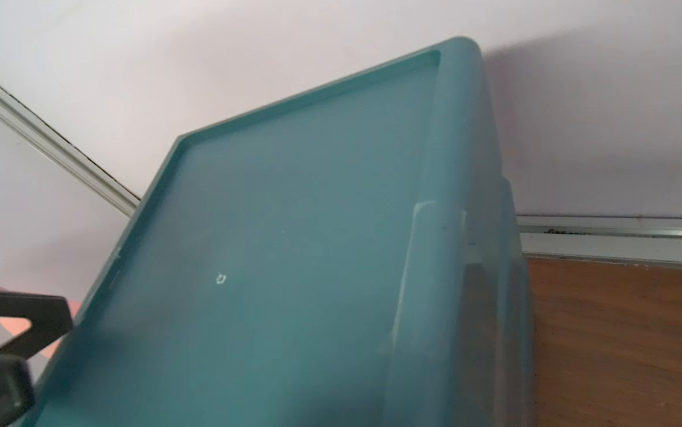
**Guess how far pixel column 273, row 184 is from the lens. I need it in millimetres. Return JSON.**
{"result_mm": 178}

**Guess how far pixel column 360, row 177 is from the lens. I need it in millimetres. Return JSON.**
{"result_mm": 152}

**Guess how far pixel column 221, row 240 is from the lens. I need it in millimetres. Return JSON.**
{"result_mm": 172}

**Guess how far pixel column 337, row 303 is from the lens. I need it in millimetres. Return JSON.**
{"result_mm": 122}

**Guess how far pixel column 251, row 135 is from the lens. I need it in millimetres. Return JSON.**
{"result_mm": 215}

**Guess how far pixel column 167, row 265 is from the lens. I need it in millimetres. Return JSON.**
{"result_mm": 181}

